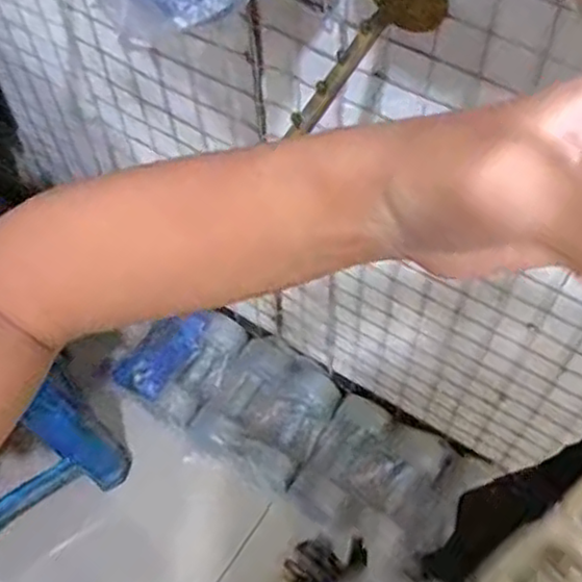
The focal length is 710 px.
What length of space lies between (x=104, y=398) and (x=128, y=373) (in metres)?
0.062

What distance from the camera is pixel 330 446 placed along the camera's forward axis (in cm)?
136.5

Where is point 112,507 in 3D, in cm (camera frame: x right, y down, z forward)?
(-32.7, 39.3, 142.7)

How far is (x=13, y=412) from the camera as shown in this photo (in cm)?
30.0

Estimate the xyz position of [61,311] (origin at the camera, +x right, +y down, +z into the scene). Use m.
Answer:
(-0.089, 0.007, 0.291)

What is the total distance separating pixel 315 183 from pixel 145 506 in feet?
4.288

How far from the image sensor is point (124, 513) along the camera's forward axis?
1.422 metres

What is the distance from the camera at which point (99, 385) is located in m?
1.382

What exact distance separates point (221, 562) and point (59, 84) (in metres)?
0.869

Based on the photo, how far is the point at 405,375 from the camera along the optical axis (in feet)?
3.890

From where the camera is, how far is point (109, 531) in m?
1.421

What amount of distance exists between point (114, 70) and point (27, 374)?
82.0 centimetres

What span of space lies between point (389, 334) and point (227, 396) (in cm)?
43.2

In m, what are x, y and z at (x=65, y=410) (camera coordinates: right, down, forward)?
(-0.407, 0.209, 1.374)

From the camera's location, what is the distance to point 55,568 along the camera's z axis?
1.411 metres

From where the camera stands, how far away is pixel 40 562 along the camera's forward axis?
1.414m

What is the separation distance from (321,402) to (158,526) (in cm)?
36.9

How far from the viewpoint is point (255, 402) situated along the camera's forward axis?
56.14 inches
